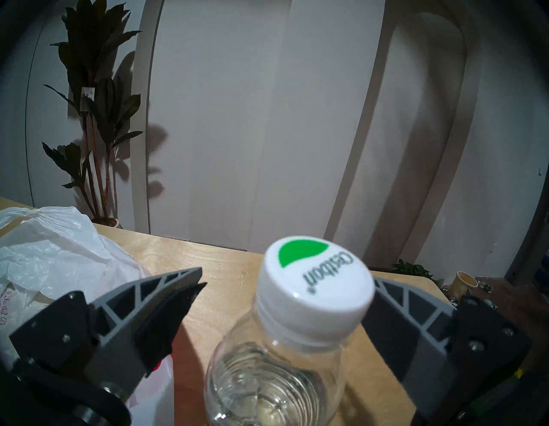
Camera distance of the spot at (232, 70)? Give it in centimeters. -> 119.1 centimeters from the camera.
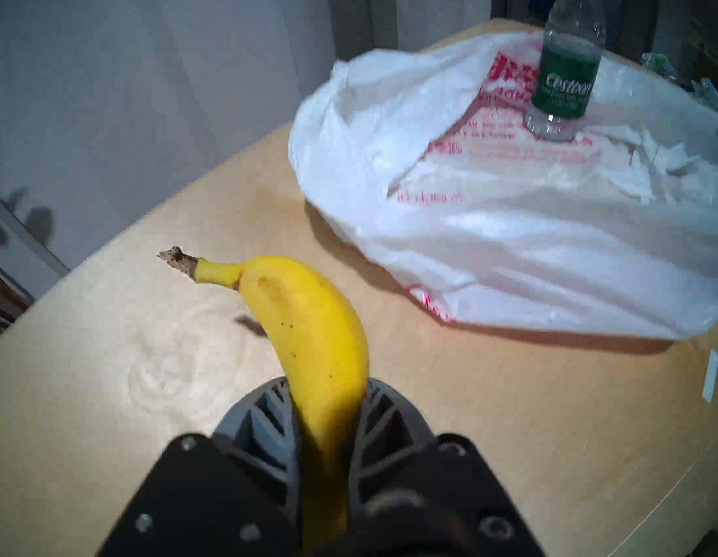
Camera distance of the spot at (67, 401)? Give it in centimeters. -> 19.8 centimeters from the camera.
